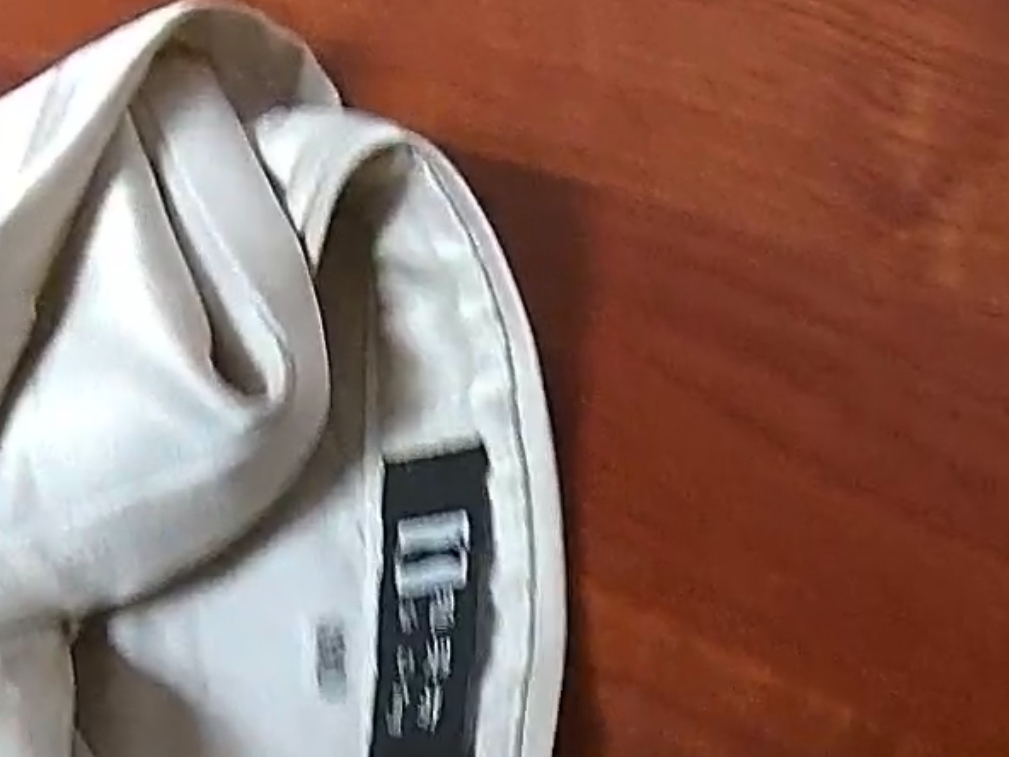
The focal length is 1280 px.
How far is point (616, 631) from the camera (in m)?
0.156
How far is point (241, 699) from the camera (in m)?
0.162
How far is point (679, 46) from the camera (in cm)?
18.8
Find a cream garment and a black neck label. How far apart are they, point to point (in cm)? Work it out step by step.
Cream garment: at (70, 466), depth: about 17.0 cm
Black neck label: at (420, 565), depth: about 15.6 cm
Offset in the image plane: about 4.9 cm
Depth offset = 17.0 - 15.6 = 1.4 cm
Straight-line distance = sqrt(offset in the image plane^2 + depth offset^2) = sqrt(4.9^2 + 1.4^2) = 5.1 cm
